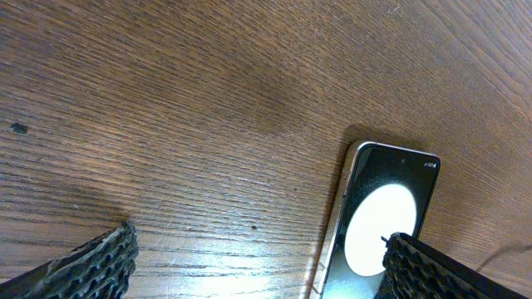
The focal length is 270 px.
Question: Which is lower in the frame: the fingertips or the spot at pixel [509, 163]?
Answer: the fingertips

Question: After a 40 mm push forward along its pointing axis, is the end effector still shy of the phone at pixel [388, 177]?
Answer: yes

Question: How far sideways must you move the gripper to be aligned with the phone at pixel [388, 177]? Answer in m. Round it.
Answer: right by 0.07 m

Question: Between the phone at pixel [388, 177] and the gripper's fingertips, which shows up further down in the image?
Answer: the gripper's fingertips

